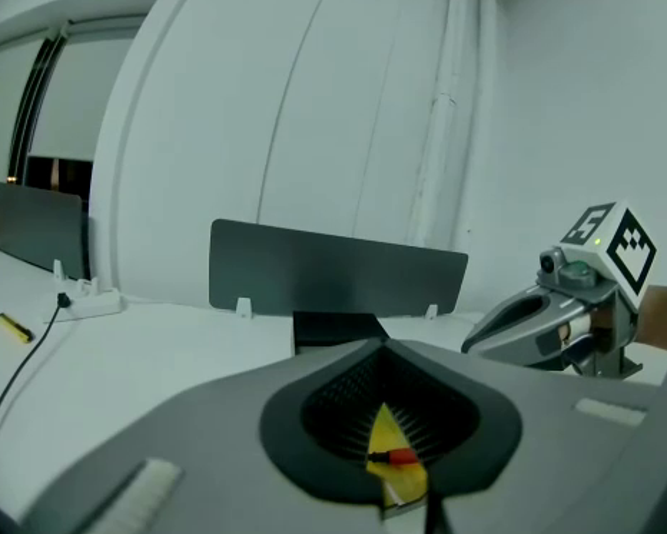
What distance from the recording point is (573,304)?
104 millimetres

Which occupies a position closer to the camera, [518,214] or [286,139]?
[286,139]

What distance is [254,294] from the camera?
0.587m

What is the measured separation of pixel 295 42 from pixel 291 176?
1.500 ft

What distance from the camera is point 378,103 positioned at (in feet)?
1.946

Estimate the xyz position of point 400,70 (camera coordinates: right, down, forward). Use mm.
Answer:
(209, -706, 560)

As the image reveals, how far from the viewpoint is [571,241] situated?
0.394 feet

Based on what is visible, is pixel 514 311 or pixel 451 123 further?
pixel 451 123

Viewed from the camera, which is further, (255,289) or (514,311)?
(255,289)

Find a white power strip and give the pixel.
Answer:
[92, 299]

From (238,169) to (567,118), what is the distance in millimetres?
1241

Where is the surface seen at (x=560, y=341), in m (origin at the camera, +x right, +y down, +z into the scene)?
(0.163, 0.065, 0.106)

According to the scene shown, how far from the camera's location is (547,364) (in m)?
0.123

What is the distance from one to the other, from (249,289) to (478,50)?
1356 mm

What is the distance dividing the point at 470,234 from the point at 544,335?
0.718 m

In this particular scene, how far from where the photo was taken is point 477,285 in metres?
0.858

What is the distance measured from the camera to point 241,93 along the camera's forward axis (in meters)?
0.517

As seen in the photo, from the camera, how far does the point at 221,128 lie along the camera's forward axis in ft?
1.775
